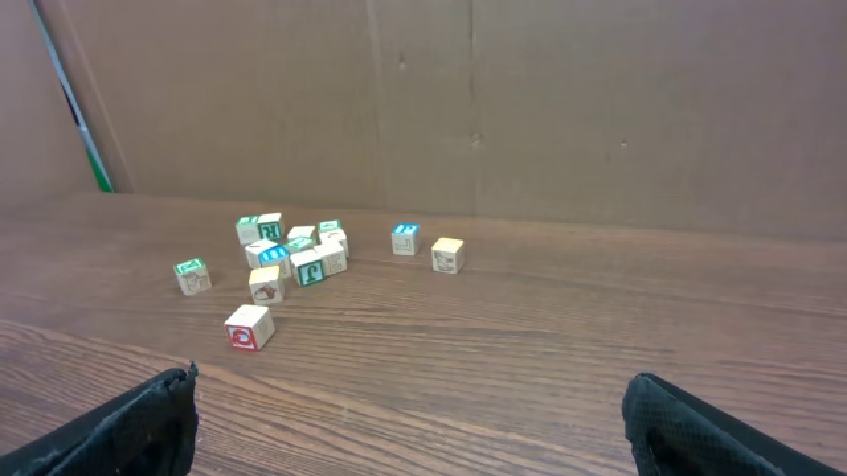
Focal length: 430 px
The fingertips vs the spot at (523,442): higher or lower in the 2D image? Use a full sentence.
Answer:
The fingertips are higher in the 2D image.
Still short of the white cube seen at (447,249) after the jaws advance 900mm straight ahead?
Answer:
No
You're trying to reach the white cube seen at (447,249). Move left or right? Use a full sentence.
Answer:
Horizontally, the white cube seen at (447,249) is offset from the gripper to the right.
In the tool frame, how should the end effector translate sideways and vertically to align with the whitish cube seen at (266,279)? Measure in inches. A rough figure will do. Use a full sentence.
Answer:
To line the gripper up with the whitish cube seen at (266,279) in its own frame, it should move 7in left and 6in down.
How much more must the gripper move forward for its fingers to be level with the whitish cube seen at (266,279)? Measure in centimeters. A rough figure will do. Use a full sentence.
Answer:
The fingertips would draw level with the whitish cube seen at (266,279) after a forward move of 33cm.
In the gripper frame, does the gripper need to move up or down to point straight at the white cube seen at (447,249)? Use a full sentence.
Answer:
For pointing at the white cube seen at (447,249), the required vertical shift in the end effector's frame is down.
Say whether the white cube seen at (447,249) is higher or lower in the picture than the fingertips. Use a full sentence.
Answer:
In the picture, the white cube seen at (447,249) appears higher than the fingertips.
